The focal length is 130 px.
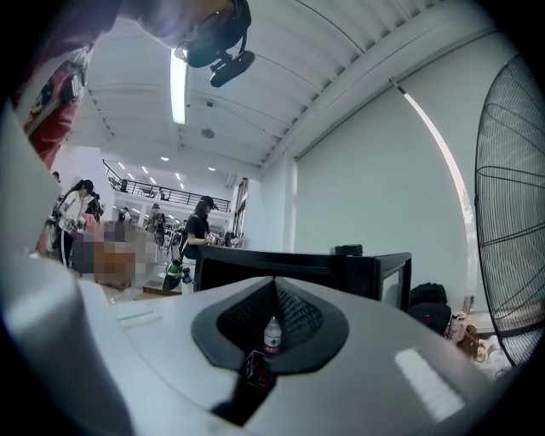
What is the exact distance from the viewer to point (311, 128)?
60.16 inches

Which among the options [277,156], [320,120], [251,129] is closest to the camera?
[320,120]

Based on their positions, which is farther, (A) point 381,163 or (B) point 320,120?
(B) point 320,120

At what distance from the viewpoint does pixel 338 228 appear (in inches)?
46.93

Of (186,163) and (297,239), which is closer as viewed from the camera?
(297,239)

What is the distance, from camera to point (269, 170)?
264.3 cm

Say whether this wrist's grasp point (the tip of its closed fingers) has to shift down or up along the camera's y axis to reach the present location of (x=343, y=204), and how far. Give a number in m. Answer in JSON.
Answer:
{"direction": "up", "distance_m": 0.163}

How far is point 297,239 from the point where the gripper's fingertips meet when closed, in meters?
1.680

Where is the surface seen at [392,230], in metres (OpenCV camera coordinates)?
(0.866, 0.107, 0.747)

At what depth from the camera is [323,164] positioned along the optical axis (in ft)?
4.968

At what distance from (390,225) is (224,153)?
9.715 feet

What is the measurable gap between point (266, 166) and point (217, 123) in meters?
1.280

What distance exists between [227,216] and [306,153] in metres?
5.922

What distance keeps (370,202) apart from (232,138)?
2350 mm

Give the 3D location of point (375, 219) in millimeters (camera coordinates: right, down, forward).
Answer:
(815, 28, 876)

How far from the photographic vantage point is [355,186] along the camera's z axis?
108.5 centimetres

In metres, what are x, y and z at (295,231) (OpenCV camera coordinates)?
(0.290, 0.220, 1.808)

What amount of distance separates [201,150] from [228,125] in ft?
3.274

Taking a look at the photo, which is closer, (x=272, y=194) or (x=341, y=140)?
(x=341, y=140)

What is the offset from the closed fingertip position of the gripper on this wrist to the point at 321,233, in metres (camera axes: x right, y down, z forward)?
(0.528, 0.147, 1.267)

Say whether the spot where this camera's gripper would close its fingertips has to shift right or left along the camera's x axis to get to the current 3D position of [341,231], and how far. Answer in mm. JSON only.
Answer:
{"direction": "right", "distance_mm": 651}

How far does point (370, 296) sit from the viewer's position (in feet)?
0.364

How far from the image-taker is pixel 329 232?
1.289m

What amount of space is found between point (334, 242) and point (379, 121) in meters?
1.293

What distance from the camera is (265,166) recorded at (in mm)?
2722

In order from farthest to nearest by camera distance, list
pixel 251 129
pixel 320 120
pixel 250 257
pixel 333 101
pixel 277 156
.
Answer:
1. pixel 277 156
2. pixel 251 129
3. pixel 320 120
4. pixel 333 101
5. pixel 250 257

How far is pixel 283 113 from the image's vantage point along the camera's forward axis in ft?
5.196
